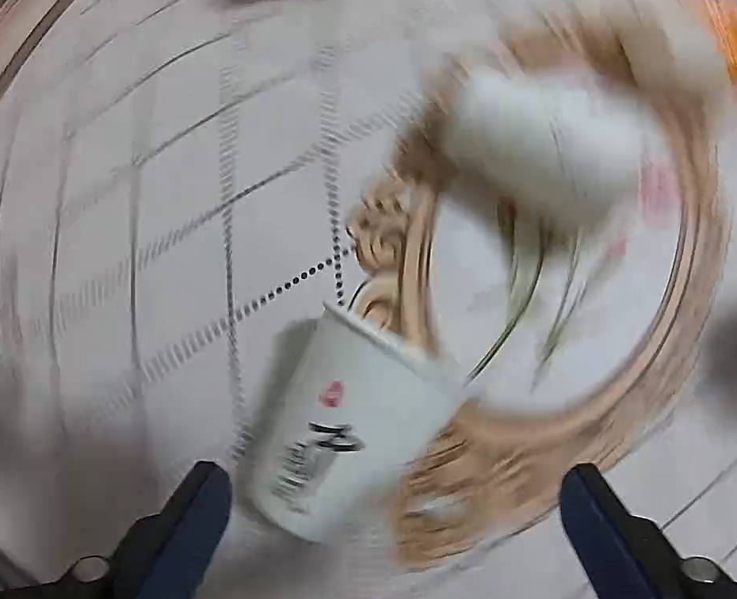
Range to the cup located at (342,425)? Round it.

approx. 19 centimetres

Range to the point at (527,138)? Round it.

approx. 21 centimetres

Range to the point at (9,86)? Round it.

approx. 27 centimetres

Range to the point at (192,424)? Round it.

approx. 23 centimetres

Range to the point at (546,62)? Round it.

approx. 26 centimetres

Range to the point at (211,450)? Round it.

approx. 23 centimetres

